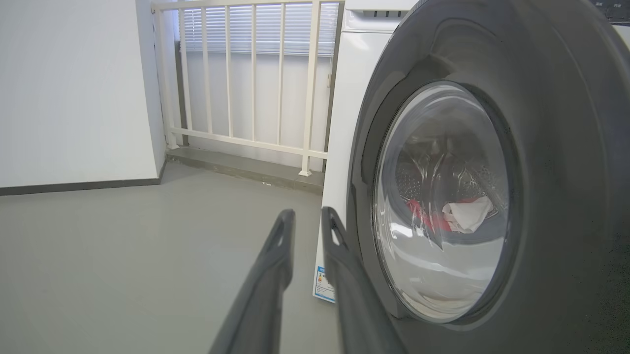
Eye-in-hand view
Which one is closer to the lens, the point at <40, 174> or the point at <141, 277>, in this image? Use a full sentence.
Of the point at <40, 174> and the point at <141, 277>, the shallower in depth is the point at <141, 277>.
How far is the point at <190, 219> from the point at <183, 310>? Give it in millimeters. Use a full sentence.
The actual distance between the point at <190, 219> and the point at <183, 310> is close to 481 mm.
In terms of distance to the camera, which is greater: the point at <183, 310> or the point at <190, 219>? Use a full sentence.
Of the two, the point at <183, 310> and the point at <190, 219>, the farther is the point at <190, 219>.
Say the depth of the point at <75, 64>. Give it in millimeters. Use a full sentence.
Relative to the camera, the point at <75, 64> sits at a depth of 1059 mm.
